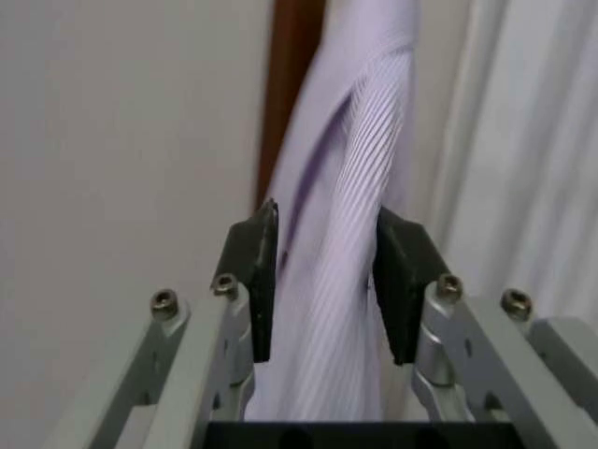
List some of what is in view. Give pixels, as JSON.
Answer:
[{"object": "brown post", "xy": [291, 83]}]

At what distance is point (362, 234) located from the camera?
0.12 m
